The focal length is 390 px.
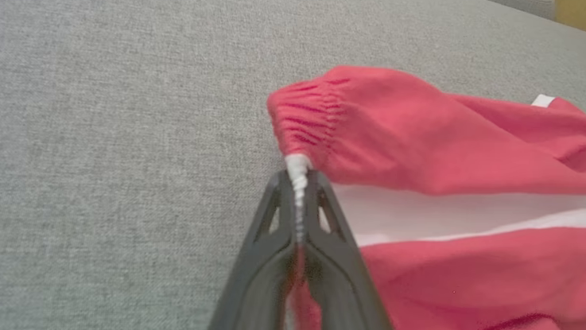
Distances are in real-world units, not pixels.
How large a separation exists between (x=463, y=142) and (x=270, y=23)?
14.1 cm

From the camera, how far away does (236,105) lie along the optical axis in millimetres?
182

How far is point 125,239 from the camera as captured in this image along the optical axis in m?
0.135

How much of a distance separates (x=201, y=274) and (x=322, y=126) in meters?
0.068

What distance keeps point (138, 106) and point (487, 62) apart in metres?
0.245

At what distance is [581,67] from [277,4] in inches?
11.45

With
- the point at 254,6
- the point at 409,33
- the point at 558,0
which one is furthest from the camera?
the point at 558,0

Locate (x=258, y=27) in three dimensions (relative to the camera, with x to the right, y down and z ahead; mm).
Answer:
(-20, -80, 223)

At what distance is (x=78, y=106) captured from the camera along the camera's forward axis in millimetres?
158

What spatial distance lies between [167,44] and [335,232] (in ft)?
0.489

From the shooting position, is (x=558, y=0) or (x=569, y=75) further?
(x=558, y=0)

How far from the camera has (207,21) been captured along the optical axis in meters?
0.212

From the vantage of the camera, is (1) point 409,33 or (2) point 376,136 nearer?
(2) point 376,136

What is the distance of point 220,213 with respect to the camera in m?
0.150

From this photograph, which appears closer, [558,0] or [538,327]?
[538,327]

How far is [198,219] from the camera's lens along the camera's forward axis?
14.6 cm

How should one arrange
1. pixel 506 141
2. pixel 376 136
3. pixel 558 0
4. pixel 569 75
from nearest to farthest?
pixel 376 136, pixel 506 141, pixel 569 75, pixel 558 0

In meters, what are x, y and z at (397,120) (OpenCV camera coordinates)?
(0.034, -0.014, 0.123)

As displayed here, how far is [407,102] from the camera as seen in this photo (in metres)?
0.126

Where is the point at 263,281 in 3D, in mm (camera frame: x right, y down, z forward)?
(-5, 21, 71)

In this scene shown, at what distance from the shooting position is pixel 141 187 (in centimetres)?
14.7

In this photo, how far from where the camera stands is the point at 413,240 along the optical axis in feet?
0.407

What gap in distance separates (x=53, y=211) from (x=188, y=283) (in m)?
0.052
